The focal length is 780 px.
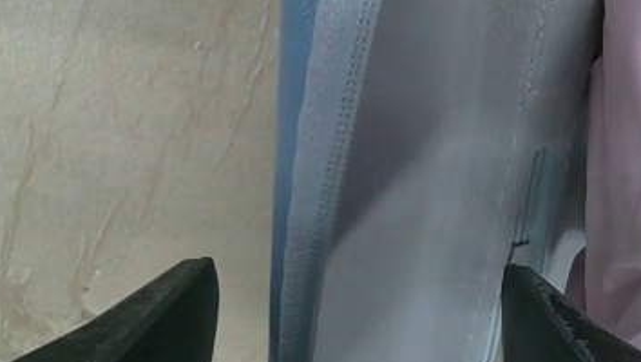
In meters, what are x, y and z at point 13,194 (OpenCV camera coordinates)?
(-0.084, 0.003, 0.225)

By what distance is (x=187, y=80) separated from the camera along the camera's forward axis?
19.9 cm

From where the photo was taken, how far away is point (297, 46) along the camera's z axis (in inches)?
4.12

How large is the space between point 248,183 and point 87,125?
1.74 inches

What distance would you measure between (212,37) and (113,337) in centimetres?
10.2

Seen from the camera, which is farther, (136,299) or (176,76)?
(176,76)

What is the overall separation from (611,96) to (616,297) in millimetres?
40

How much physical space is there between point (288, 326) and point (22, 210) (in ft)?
0.45

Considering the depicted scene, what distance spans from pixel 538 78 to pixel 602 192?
3.1 centimetres

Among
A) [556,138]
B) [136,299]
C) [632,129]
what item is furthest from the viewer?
[556,138]

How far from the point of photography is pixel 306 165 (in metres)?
0.11

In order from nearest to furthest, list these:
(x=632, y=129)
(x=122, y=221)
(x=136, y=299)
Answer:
1. (x=136, y=299)
2. (x=632, y=129)
3. (x=122, y=221)

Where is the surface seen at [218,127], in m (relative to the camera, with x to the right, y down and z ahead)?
(-0.026, -0.014, 0.206)

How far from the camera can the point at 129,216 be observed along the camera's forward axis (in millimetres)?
226

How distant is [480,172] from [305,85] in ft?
0.32

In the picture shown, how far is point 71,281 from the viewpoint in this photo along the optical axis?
0.795 ft

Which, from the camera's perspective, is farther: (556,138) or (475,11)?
(556,138)

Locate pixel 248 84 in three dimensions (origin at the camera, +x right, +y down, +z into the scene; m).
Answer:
(-0.017, -0.024, 0.197)

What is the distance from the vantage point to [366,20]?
0.10m

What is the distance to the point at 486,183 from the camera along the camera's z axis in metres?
0.19

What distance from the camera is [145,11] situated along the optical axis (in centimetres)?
18.8

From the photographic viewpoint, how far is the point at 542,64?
16.8 cm
